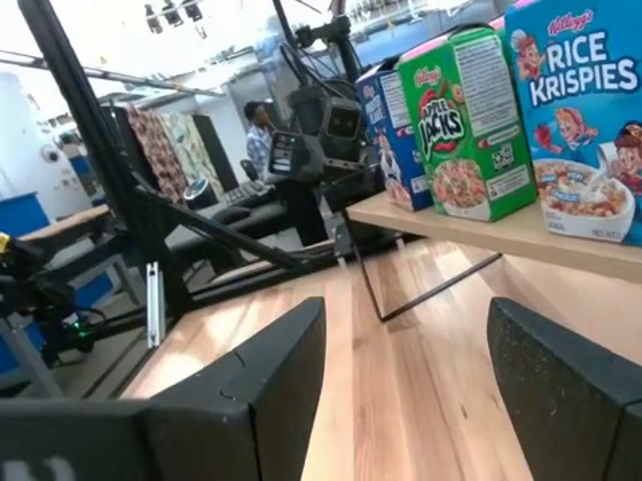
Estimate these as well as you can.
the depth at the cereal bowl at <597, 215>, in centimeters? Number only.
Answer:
22.8
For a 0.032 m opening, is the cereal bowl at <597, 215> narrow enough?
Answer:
no
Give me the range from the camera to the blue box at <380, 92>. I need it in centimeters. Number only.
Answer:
37.4
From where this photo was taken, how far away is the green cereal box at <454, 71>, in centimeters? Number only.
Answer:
28.4
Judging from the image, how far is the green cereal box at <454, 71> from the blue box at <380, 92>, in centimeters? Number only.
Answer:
10.2
